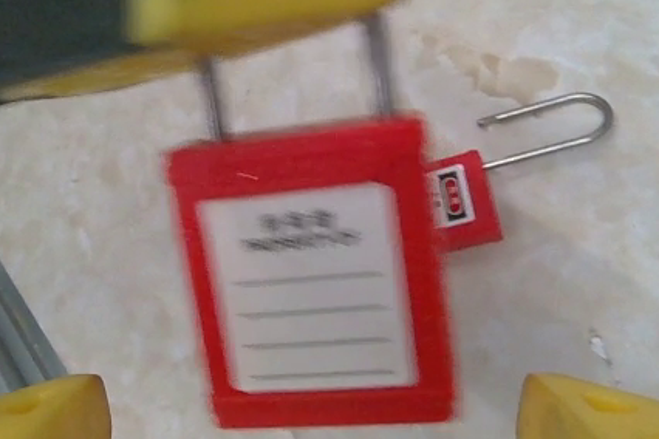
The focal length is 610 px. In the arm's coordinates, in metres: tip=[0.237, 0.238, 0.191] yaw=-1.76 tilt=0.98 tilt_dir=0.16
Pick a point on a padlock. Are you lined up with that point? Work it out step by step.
Padlock: pixel (316, 271)
Going straight down, the gripper lands at: (313, 406)
Offset right in the picture ≈ 0.009 m
Offset up in the picture ≈ 0.016 m
Picture right, in the arm's axes = (cos(yaw), sin(yaw)) = (cos(-1.76), sin(-1.76)) = (-0.188, -0.982)
Picture up, in the arm's axes = (-sin(yaw), cos(yaw)) = (0.982, -0.188)
Move = offset right × picture right + offset up × picture up = 0.009 × (-0.188, -0.982) + 0.016 × (0.982, -0.188) = (0.014, -0.012) m
New position = tip + move = (0.237, 0.238) + (0.014, -0.012) = (0.251, 0.226) m
Distance to move = √(0.014² + (-0.012)²) = 0.018 m
Lined up (within 0.02 m)? 0.018 < 0.02, so yes
